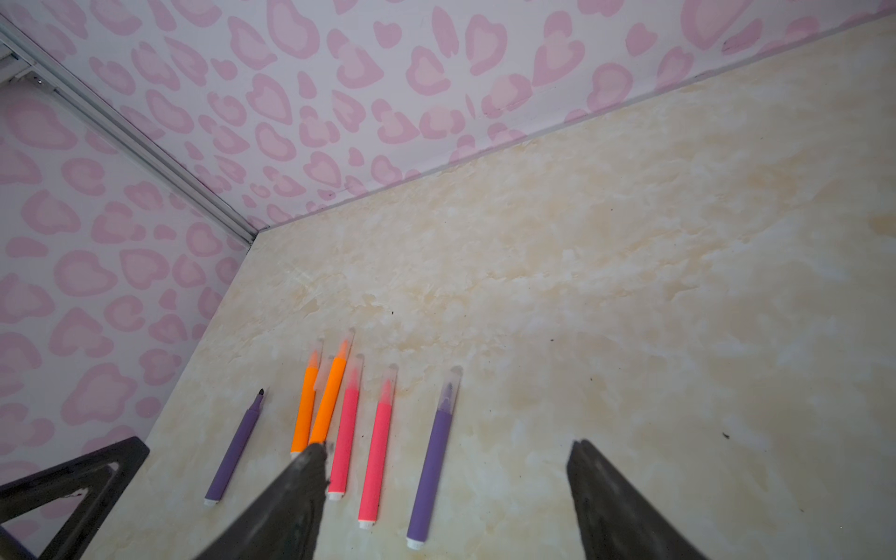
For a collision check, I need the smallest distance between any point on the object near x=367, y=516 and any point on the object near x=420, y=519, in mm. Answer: About 37 millimetres.
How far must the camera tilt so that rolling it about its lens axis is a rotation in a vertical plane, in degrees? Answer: About 47 deg.
